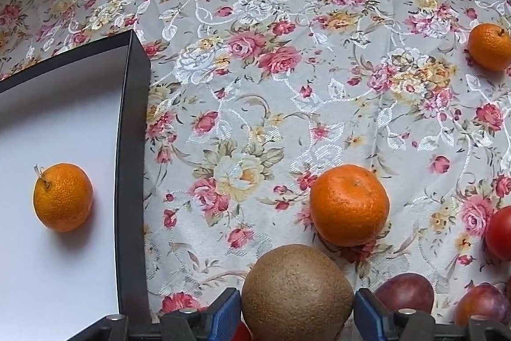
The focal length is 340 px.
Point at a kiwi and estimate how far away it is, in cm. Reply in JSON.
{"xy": [298, 301], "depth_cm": 14.7}
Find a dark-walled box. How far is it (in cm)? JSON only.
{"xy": [135, 114], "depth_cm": 18.3}
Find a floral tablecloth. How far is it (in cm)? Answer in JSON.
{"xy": [295, 82], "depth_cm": 21.4}
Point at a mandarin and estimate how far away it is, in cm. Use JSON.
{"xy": [63, 196], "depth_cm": 16.1}
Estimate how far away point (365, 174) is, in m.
0.17
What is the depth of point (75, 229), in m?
0.19
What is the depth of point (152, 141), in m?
0.20
